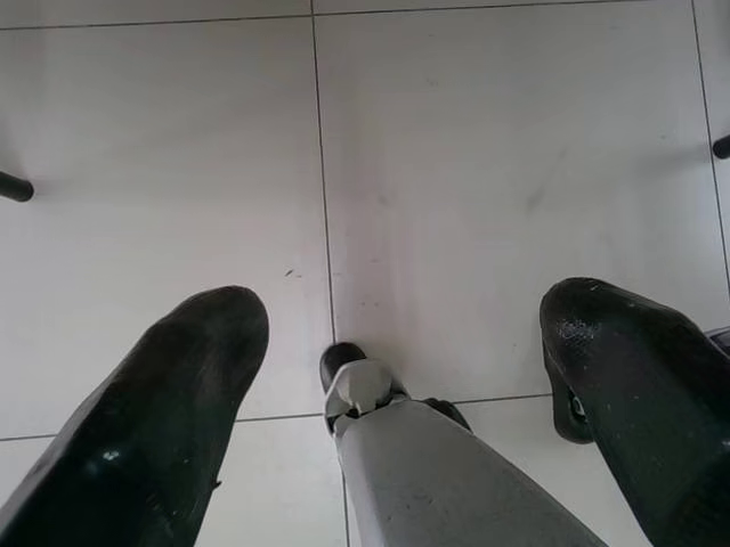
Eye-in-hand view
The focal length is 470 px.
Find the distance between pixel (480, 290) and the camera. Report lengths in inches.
About 24.7 inches.
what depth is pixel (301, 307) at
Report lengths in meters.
Around 0.615 meters.
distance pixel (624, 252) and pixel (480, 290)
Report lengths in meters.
Roughly 0.207 meters in a straight line.
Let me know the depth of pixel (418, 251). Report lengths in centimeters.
63.1 centimeters or so.
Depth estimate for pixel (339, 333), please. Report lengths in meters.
Approximately 0.615 meters.
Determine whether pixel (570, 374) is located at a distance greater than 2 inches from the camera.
yes
